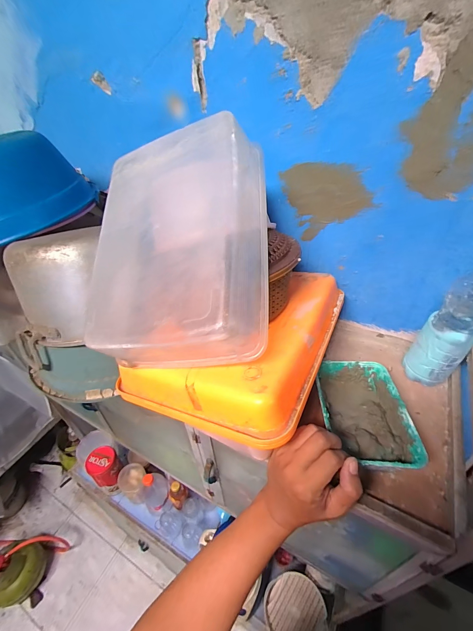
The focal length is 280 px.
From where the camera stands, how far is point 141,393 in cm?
38.1

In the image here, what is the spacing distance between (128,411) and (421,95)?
0.691m

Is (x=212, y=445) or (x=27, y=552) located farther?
(x=27, y=552)

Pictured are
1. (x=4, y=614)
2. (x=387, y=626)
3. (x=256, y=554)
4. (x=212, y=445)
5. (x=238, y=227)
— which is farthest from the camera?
(x=4, y=614)

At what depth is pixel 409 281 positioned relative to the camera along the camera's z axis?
1.543 feet

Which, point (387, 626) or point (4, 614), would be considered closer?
point (387, 626)

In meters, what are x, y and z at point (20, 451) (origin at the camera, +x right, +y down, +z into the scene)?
(-1.135, 0.714, 1.477)

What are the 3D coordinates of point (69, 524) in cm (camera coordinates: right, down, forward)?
(-102.2, 127.9, 171.9)

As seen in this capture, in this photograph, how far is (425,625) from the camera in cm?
79.7

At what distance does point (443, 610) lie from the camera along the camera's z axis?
0.810m

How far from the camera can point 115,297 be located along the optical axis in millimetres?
317

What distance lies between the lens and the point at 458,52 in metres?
0.304

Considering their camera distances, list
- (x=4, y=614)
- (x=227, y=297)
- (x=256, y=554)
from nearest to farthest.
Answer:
(x=227, y=297), (x=256, y=554), (x=4, y=614)

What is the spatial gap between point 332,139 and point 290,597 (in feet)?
3.993

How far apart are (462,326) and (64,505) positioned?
2.295 meters

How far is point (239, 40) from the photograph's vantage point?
391 millimetres

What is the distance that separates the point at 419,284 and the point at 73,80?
74.5 centimetres

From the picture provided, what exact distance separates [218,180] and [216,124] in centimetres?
7.6

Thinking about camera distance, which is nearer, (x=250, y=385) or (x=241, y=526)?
(x=250, y=385)

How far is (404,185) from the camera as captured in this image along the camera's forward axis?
397mm

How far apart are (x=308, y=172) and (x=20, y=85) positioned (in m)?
0.648

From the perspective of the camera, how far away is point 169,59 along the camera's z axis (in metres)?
0.447

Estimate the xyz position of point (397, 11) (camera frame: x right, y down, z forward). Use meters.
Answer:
(0.176, -0.333, 0.308)
